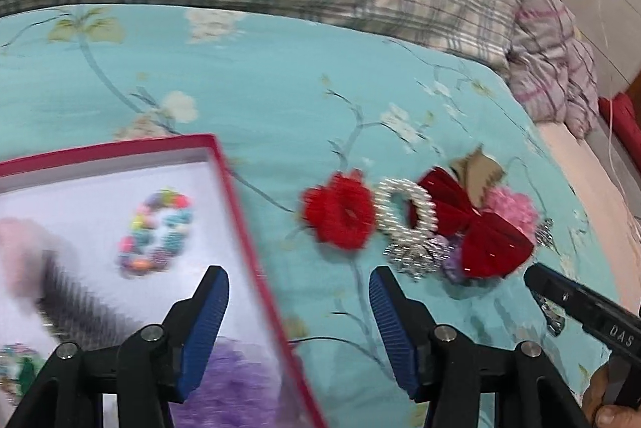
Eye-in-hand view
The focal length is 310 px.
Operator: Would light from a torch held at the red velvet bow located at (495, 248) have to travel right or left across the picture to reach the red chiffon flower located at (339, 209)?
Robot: Left
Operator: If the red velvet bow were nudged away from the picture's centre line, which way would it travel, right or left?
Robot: Right
